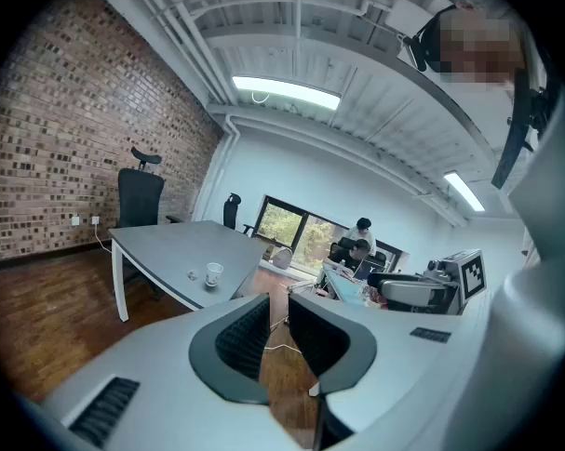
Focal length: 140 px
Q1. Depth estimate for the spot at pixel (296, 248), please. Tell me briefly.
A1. 2.96 metres, roughly.

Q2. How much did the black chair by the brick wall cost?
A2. I can't tell its price from the photo.

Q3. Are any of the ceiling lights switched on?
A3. Yes, there are lights glowing on the ceiling.

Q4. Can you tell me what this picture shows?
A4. It is a wide-angle view past a gripper into an office-like room with a brick wall, wooden floor, grey table, black chairs and people near the windows in the background.

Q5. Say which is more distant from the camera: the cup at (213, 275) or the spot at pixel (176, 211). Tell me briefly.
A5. That would be the spot at pixel (176, 211).

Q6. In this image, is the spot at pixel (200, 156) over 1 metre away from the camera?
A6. Yes

